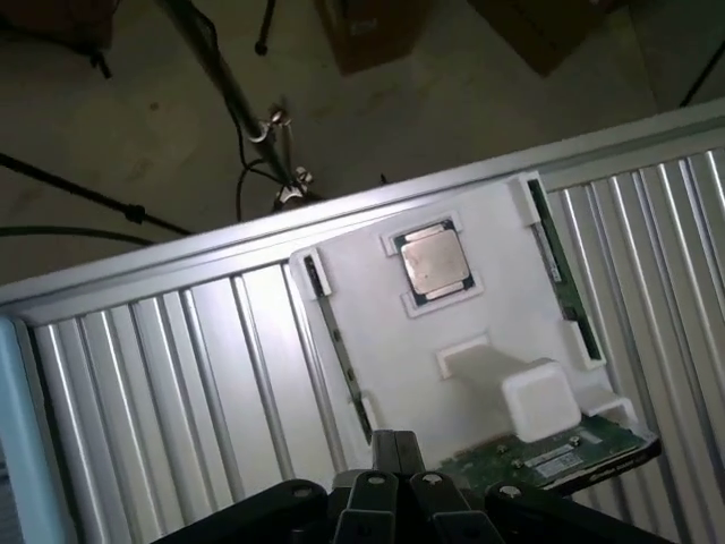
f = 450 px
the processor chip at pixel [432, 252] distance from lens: 31.9 centimeters
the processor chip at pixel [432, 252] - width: 4.3 centimeters
